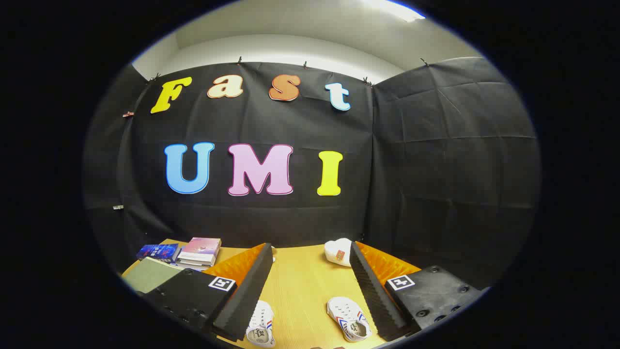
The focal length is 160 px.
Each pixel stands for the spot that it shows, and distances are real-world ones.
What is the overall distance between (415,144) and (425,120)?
0.185 meters

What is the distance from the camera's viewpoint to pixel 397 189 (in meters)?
0.890

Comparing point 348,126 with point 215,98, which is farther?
point 348,126

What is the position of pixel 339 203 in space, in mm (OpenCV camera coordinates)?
(158, 165, 976)

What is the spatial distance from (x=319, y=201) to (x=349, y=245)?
1.333 ft

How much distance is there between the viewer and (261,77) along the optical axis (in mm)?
782

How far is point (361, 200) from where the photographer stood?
1038mm

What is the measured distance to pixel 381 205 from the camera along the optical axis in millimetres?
988

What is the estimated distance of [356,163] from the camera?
40.13 inches

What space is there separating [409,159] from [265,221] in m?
0.934

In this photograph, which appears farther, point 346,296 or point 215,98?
point 215,98

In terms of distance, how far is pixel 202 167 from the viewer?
2.298 ft

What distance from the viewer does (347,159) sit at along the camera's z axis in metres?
0.992

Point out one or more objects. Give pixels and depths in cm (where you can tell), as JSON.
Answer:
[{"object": "grey-green flat board", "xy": [150, 274]}, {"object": "wooden table", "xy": [302, 281], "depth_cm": 48.0}, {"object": "blue book", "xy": [157, 252]}]

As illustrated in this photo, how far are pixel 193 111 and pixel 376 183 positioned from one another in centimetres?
130.0

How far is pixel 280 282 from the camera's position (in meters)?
0.463

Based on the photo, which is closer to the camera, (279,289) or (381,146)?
(279,289)

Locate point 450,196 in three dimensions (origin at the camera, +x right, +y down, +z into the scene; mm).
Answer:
(695, 89, 586)
